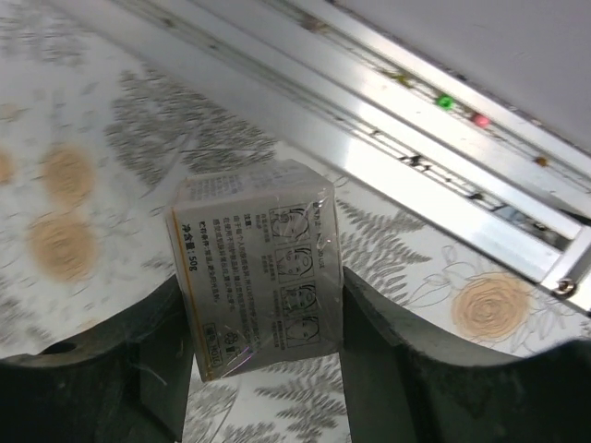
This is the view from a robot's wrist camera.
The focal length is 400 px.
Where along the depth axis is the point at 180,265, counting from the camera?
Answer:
10.9 cm
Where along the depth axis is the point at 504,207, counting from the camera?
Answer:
23.0 cm
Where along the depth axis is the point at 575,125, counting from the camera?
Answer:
21.6 cm
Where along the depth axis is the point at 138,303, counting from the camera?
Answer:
10.2 cm
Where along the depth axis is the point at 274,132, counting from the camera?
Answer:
20.0 cm
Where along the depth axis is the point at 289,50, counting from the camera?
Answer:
20.3 cm
